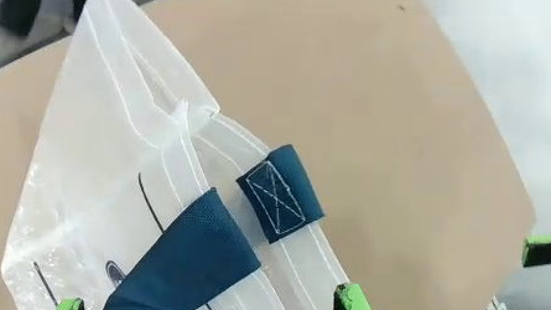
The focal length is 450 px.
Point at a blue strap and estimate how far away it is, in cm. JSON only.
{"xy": [277, 187], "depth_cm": 20.7}
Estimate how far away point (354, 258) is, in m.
0.516
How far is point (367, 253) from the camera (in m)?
0.526
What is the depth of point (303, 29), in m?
0.566
